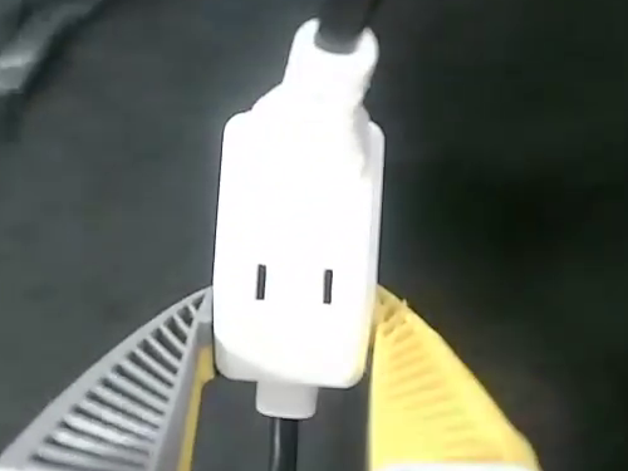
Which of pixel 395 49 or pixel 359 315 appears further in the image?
pixel 395 49

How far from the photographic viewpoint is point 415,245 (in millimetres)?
162

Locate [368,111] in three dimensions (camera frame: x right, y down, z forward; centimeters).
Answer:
(1.5, -3.5, 16.3)

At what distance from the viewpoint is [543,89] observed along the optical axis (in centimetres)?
15.4

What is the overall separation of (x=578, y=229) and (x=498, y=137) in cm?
3.1

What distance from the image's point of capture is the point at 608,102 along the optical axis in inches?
5.94

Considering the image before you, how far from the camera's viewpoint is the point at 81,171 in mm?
182

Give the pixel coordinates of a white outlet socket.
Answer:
[295,248]

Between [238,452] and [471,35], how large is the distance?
13.8 centimetres

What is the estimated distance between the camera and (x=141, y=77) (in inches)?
6.91

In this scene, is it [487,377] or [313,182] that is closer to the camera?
[313,182]

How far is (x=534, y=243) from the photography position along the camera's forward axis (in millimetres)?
156

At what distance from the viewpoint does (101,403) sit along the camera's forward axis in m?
0.09

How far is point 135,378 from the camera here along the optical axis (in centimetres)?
9.5

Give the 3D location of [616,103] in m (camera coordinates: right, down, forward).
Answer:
(0.076, -0.033, 0.150)

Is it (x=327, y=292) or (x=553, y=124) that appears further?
(x=553, y=124)

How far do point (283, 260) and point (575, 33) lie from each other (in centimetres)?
10.2

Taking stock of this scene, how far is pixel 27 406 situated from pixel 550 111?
0.615 feet
